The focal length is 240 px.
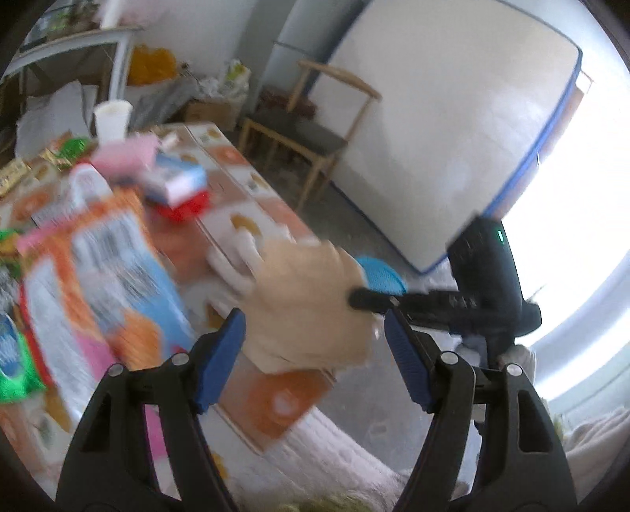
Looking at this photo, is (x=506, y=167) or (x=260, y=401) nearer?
(x=260, y=401)

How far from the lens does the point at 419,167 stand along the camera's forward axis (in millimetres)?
1179

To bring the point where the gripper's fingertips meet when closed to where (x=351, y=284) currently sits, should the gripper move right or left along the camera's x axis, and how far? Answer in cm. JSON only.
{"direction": "right", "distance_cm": 3.0}

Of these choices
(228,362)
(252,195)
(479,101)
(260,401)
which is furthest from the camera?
(479,101)

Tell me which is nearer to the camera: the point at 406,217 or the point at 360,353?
the point at 360,353

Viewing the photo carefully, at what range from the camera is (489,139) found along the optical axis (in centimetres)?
88.7

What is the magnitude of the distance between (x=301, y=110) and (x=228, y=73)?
89.0 centimetres

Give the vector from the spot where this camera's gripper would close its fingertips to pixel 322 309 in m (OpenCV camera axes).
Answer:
(0.005, 0.017, 0.075)

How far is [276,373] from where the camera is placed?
0.194 meters

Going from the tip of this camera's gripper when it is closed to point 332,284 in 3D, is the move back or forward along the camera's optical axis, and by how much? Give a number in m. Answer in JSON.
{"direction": "forward", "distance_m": 0.079}

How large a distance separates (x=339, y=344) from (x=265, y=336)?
0.217 ft

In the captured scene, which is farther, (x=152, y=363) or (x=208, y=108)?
(x=208, y=108)

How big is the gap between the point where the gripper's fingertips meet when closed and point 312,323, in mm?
79

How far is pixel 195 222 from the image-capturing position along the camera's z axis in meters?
0.278

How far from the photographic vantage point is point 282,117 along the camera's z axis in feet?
3.139

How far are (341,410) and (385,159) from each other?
4.135 feet

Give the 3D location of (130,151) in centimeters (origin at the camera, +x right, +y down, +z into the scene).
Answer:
(-24.0, -12.8, 22.3)

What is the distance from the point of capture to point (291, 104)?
1072mm

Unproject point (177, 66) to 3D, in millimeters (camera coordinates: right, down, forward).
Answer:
(-1086, -1430, 1234)

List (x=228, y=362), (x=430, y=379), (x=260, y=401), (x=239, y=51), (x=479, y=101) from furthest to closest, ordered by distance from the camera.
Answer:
(x=239, y=51), (x=479, y=101), (x=260, y=401), (x=228, y=362), (x=430, y=379)

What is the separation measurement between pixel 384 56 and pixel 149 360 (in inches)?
67.35

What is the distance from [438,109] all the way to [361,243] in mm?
870

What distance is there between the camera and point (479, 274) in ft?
0.596

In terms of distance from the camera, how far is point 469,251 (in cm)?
19.9

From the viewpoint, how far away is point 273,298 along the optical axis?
0.215 metres

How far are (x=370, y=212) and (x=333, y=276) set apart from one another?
1292mm

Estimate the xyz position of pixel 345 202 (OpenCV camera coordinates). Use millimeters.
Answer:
(183, -305, 1512)
